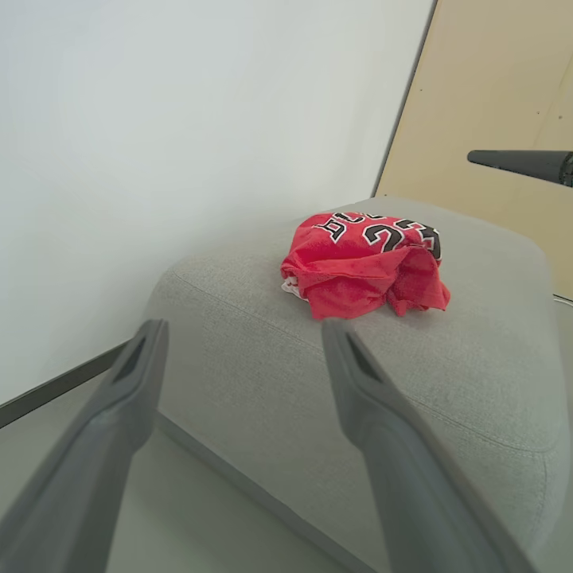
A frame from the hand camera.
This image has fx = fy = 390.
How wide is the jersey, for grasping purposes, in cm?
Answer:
11.9
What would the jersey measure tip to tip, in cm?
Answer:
18.2
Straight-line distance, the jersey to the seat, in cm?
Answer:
15.3
